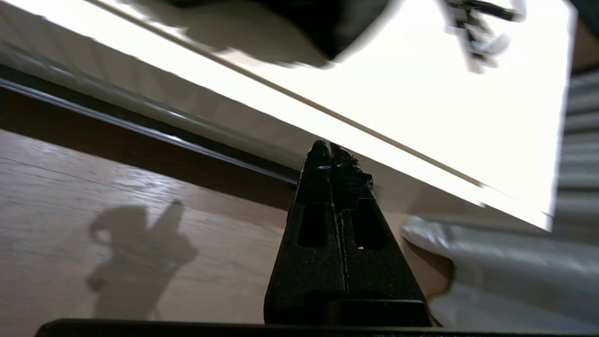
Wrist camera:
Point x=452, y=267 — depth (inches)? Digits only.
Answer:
34.7
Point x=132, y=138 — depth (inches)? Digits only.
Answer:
20.7
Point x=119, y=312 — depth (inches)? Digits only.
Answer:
19.9
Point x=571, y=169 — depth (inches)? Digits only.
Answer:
21.6
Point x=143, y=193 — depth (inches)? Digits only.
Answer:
20.8
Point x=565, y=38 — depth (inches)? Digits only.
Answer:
14.6
